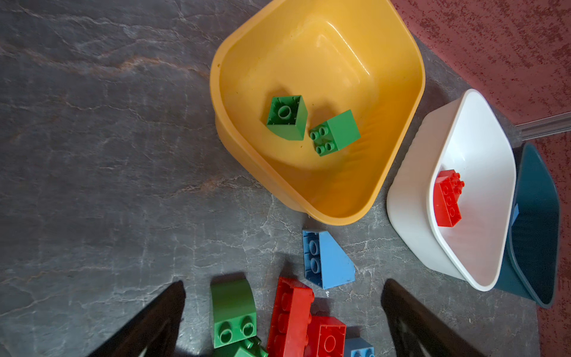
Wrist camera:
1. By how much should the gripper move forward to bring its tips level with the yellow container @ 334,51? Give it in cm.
around 24.5 cm
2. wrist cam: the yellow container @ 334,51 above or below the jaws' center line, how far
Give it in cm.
up by 10.8 cm
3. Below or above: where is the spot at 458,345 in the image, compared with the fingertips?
below
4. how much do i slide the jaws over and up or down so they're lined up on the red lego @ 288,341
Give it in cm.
right by 0.5 cm, down by 9.6 cm
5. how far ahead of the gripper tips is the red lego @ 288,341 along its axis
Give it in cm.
around 2.8 cm
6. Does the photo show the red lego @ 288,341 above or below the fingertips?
below
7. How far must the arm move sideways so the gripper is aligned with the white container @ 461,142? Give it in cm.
right by 31.8 cm
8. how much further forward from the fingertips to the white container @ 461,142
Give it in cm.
around 27.6 cm
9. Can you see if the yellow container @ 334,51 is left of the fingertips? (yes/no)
no
